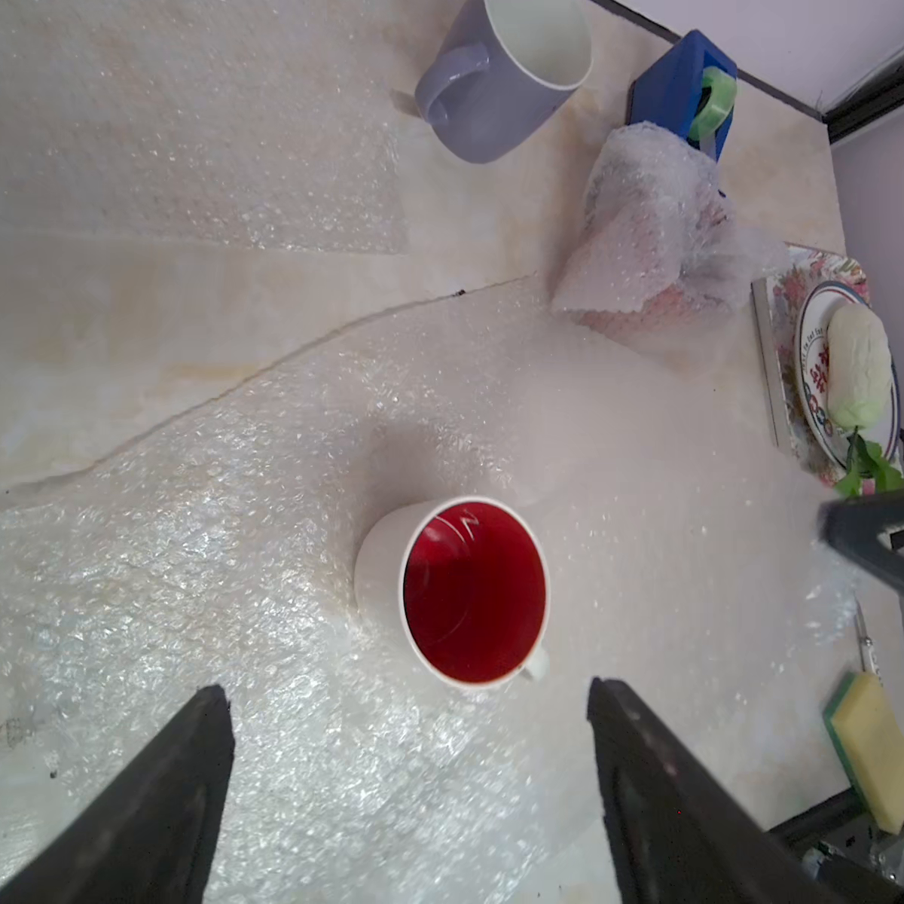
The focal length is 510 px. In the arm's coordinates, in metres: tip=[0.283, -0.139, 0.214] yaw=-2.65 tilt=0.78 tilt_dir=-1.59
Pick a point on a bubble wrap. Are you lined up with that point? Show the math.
Bubble wrap: pixel (160, 575)
Where the gripper would land if lowered vertically: (239, 610)
Error right in the image ≈ -0.040 m
Error up in the image ≈ 0.018 m
Image right, in the arm's axes = (cos(yaw), sin(yaw)) = (cos(-2.65), sin(-2.65)) = (-0.882, -0.472)
Image up, in the arm's axes = (-sin(yaw), cos(yaw)) = (0.472, -0.882)
Move = error right × image right + error up × image up = -0.040 × (-0.882, -0.472) + 0.018 × (0.472, -0.882) = (0.044, 0.003) m
Target = tip + move = (0.283, -0.139) + (0.044, 0.003) = (0.327, -0.136) m
Length of the move = √(0.044² + 0.003²) = 0.044 m
Lined up (within 0.02 m)? 0.044 ≥ 0.02, so no
